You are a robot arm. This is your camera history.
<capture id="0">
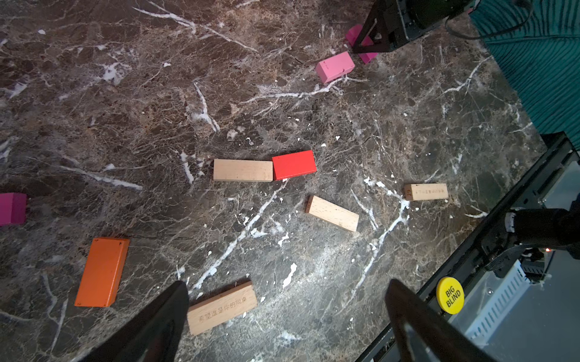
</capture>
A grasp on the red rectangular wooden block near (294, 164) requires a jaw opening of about 3.1 centimetres.
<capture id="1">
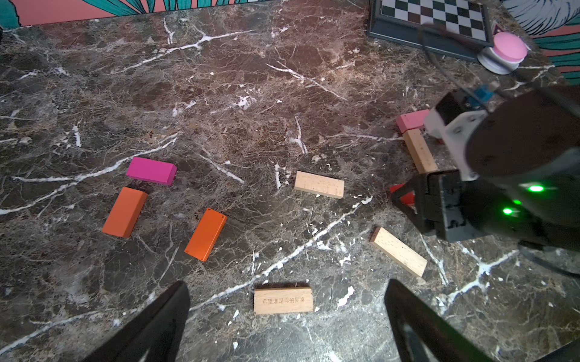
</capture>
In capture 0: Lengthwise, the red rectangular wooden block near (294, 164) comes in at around 6.2 centimetres.
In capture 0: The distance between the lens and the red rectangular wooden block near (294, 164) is 28.0 centimetres.
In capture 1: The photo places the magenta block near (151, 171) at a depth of 29.5 centimetres.
